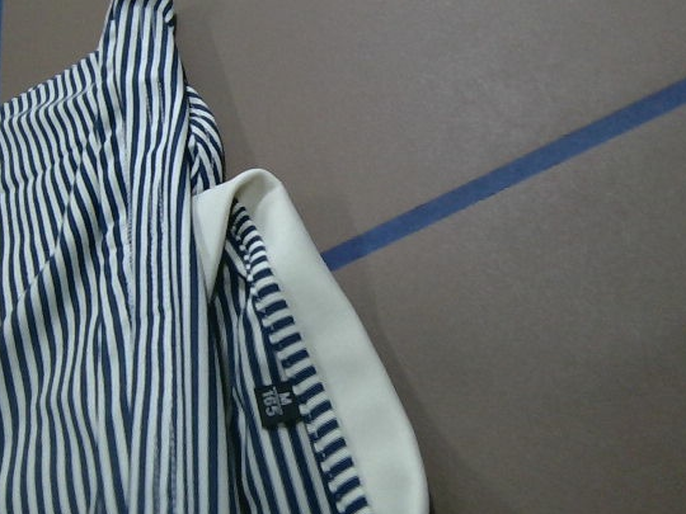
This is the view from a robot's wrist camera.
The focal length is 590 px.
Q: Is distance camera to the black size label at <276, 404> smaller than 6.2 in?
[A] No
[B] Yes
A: A
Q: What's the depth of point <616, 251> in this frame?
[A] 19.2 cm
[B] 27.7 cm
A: A
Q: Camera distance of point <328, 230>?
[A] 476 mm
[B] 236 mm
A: B
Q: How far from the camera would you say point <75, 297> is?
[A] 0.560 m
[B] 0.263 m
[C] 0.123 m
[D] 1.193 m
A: B
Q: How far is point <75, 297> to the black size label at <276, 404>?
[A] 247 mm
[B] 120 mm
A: B
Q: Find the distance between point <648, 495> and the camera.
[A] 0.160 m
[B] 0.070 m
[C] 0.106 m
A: A
